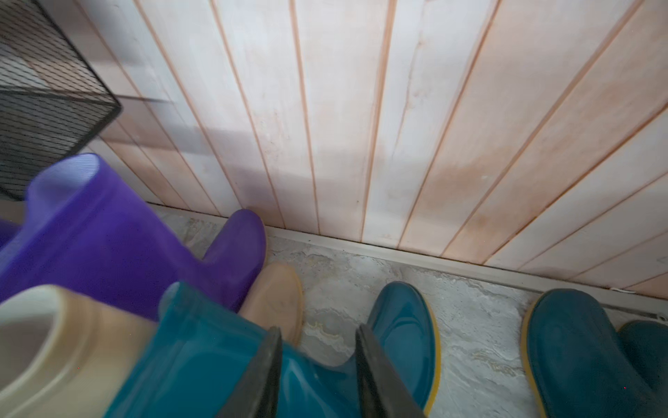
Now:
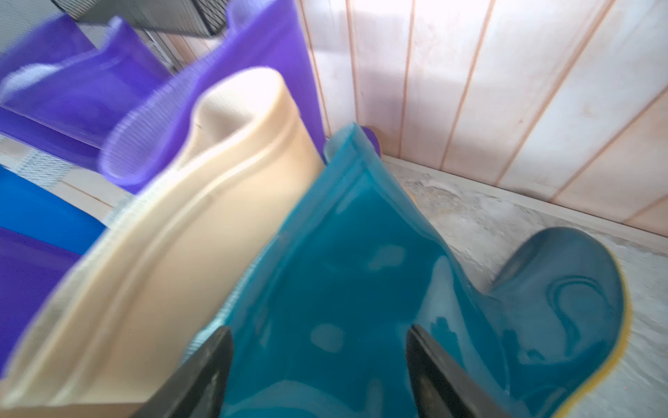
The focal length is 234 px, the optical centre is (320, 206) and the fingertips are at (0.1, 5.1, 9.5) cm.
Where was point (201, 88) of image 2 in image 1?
out of view
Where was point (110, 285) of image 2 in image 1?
out of view
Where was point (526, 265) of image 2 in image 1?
[378, 319]
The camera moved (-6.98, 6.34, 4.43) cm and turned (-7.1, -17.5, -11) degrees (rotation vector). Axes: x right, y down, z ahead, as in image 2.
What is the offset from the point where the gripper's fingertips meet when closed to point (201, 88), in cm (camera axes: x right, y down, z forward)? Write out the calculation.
In image 1: out of view, so can't triangulate
Estimated depth: about 12.1 cm
Right of the camera: about -6.2 cm
Down from the camera: about -5.7 cm
Offset = (right, down, depth) - fingertips = (-6.2, -5.7, 12.1) - (0.1, 5.1, 9.5) = (-6.3, -10.8, 2.6) cm
Between the fingers? no
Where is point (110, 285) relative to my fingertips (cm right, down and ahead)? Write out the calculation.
In image 1: out of view, so can't triangulate
Estimated depth: about 8.9 cm
Right of the camera: about -8.0 cm
Down from the camera: about 2.8 cm
Offset = (right, down, depth) - fingertips = (-8.0, 2.8, 8.9) - (0.1, 5.1, 9.5) = (-8.1, -2.3, -0.6) cm
Between the fingers? no
